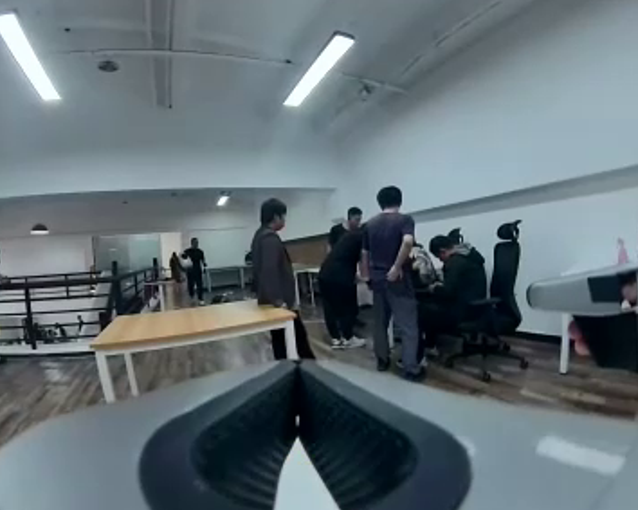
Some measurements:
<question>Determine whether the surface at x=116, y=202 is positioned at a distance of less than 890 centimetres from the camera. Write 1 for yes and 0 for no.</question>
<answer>1</answer>
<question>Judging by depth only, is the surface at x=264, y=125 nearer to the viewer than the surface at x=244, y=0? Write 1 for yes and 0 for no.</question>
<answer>0</answer>
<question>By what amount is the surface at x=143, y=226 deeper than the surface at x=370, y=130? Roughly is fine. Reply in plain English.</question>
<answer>Behind the surface at x=370, y=130, at a greater camera distance, sits the surface at x=143, y=226, by 65 centimetres.</answer>
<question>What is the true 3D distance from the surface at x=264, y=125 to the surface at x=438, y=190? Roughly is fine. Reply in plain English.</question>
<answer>Measured in 3D, the distance from the surface at x=264, y=125 to the surface at x=438, y=190 is 239 centimetres.</answer>
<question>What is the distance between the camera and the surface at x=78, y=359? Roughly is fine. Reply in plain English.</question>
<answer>The camera is separated from the surface at x=78, y=359 by 230 centimetres.</answer>
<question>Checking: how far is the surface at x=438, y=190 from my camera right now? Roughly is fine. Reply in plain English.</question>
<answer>From where the picture was taken, the surface at x=438, y=190 is about 270 centimetres away.</answer>
